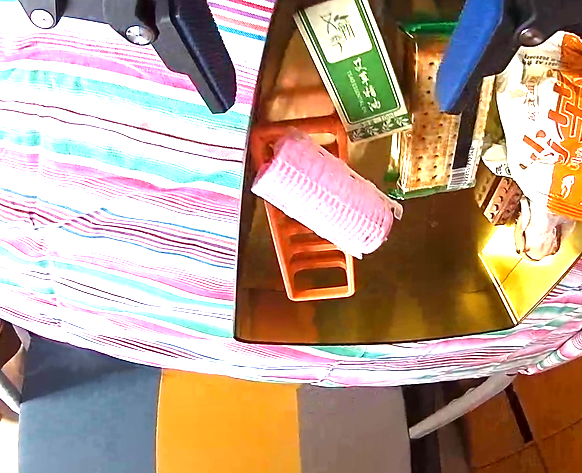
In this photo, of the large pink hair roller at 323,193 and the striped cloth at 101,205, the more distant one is the striped cloth.
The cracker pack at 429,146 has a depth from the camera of 17.5 centimetres.
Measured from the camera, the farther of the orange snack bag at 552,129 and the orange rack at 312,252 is the orange rack.
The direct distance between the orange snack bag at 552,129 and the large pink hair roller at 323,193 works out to 11.2 centimetres.
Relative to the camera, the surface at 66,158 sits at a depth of 20.0 centimetres.
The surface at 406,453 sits 93.5 centimetres from the camera.
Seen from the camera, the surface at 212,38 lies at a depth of 8.4 centimetres.
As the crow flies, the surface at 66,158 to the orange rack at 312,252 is 18.0 centimetres.
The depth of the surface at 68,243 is 25.2 centimetres.
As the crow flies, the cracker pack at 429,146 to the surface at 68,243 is 27.0 centimetres.
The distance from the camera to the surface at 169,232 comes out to 25.0 centimetres.
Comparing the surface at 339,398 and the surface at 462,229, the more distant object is the surface at 339,398.
